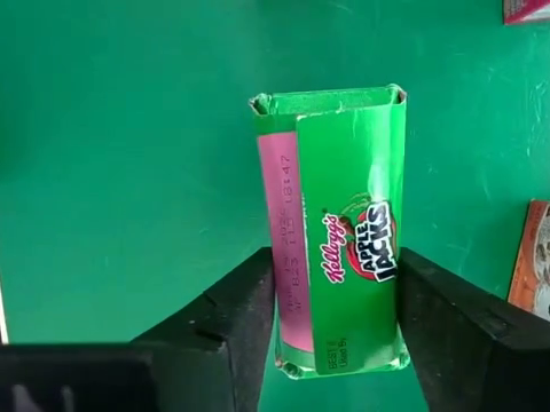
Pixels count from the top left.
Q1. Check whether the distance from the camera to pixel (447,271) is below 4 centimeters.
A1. No.

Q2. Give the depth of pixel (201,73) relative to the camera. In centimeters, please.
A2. Approximately 21.1 centimeters.

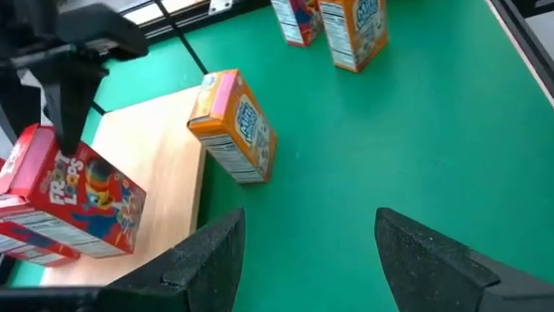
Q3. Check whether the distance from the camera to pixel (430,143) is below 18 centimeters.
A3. No.

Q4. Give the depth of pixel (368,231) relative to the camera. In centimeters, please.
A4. Approximately 32.3 centimeters.

